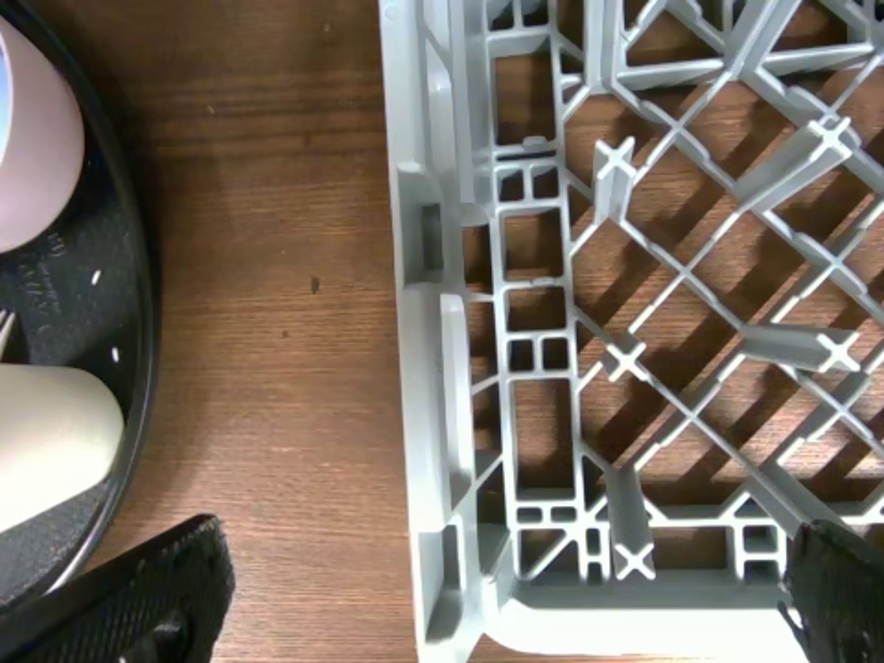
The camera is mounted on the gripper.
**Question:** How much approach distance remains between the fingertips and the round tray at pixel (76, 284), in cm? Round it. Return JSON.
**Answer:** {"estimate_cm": 19}

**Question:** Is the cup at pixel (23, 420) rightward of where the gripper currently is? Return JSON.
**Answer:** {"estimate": false}

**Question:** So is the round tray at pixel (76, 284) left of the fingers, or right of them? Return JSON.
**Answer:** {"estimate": "left"}

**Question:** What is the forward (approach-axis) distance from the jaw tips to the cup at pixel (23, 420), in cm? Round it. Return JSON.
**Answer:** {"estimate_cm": 12}

